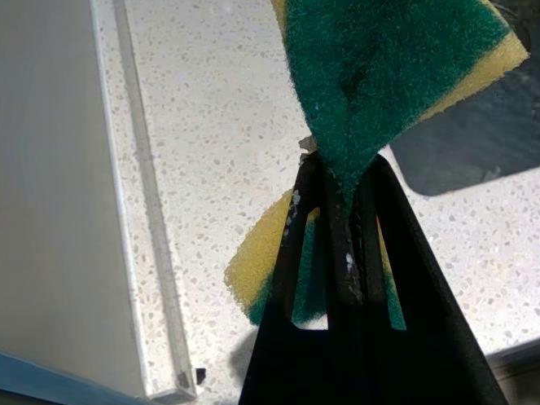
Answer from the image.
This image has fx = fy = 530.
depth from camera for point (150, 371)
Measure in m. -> Estimated at 0.290 meters.
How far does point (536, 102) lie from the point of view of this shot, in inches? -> Looks like 24.8 inches.
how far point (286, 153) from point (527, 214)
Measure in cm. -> Looks like 15.6 centimeters.
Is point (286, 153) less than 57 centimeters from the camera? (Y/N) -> Y
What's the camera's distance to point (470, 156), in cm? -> About 59.2 centimeters from the camera.
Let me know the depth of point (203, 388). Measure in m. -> I'd estimate 0.295 meters.
